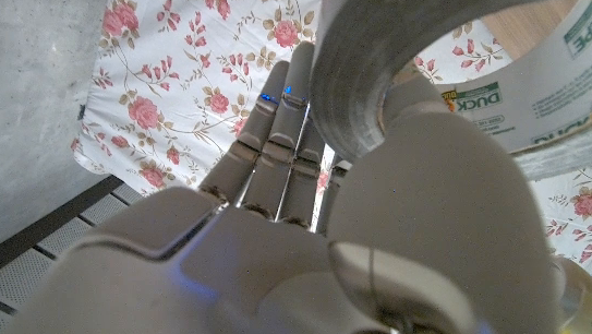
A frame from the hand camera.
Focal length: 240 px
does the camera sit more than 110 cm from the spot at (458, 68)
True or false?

False.

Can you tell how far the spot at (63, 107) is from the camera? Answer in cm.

Roughly 82.2 cm.

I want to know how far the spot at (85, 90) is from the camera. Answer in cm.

Roughly 85.2 cm.

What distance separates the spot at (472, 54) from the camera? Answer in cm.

Roughly 46.5 cm.

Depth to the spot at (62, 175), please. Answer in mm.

Roughly 1066 mm.

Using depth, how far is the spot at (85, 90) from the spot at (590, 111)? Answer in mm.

Roughly 1144 mm.

